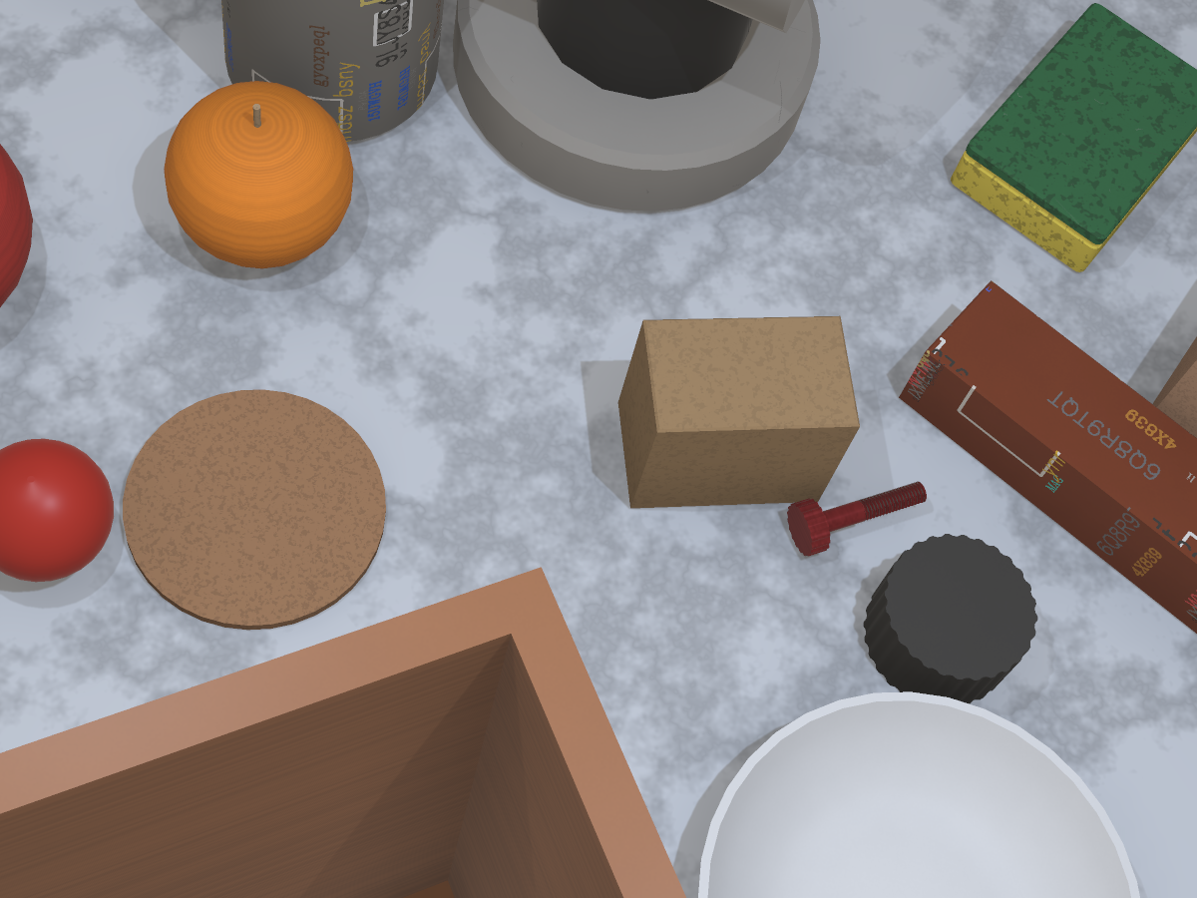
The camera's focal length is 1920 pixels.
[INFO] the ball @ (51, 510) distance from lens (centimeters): 60.2
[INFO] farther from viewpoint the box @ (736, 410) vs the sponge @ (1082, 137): sponge
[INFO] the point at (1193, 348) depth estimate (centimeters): 71.2
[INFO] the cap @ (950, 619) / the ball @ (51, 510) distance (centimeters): 29.4
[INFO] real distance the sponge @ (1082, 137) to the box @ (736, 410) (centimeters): 21.1
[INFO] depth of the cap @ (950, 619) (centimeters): 64.3
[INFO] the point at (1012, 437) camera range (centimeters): 67.9
